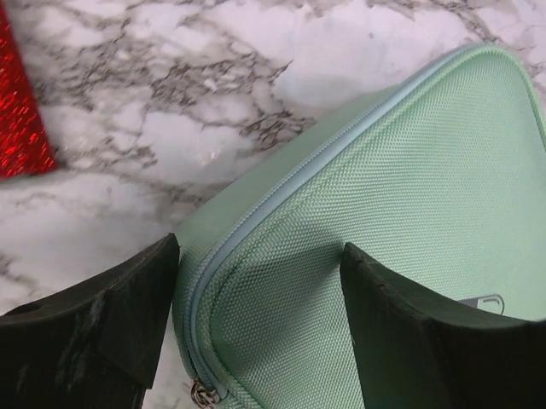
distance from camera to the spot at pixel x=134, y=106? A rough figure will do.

0.18 metres from the camera.

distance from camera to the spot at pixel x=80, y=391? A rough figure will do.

0.07 metres from the camera.

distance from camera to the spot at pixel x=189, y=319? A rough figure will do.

0.12 metres from the camera.

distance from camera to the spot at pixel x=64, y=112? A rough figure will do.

0.17 metres from the camera.

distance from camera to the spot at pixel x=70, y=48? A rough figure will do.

0.17 metres from the camera.

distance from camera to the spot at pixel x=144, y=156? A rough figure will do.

0.19 metres from the camera.

